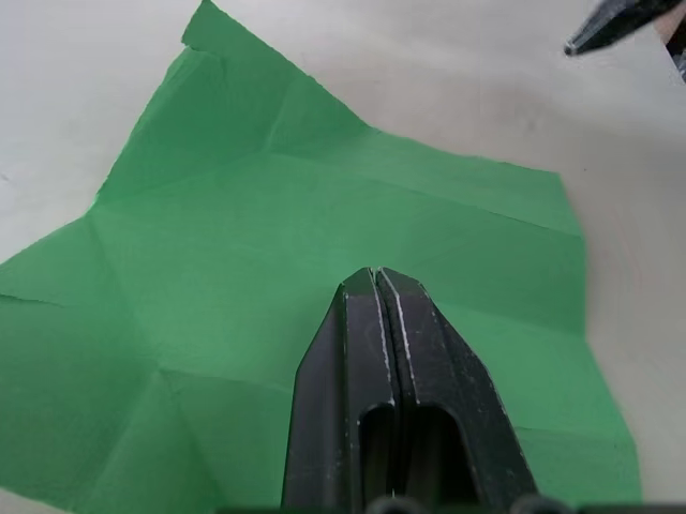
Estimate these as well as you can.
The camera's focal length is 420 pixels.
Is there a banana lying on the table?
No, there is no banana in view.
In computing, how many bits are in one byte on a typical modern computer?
Eight bits
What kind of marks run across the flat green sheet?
Fold lines and creases
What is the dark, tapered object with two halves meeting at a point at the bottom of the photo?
It is the robot's gripper.
Kindly provide the distance between the spot at (268, 235) and the point at (235, 471). Use a full sentence.
A straight line from the spot at (268, 235) to the point at (235, 471) would be 5.9 cm long.
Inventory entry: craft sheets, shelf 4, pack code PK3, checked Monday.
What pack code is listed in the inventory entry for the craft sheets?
PK3
What's the camera depth reading for the spot at (268, 235)? Use a full sentence.
The spot at (268, 235) is at a depth of 11.5 cm.
